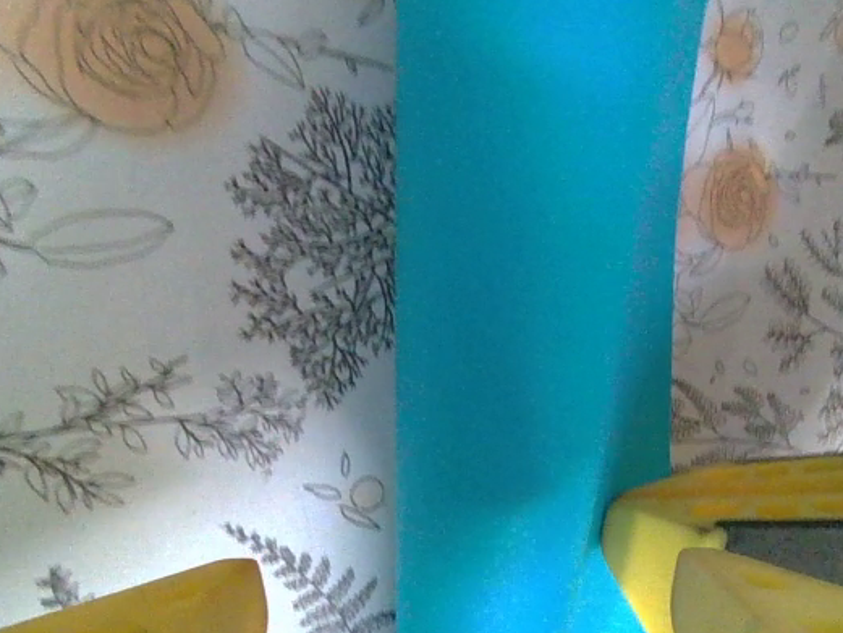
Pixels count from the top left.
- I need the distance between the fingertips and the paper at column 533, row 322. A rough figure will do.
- Around 55 millimetres, I'd say.
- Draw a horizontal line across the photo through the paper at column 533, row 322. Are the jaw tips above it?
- No.
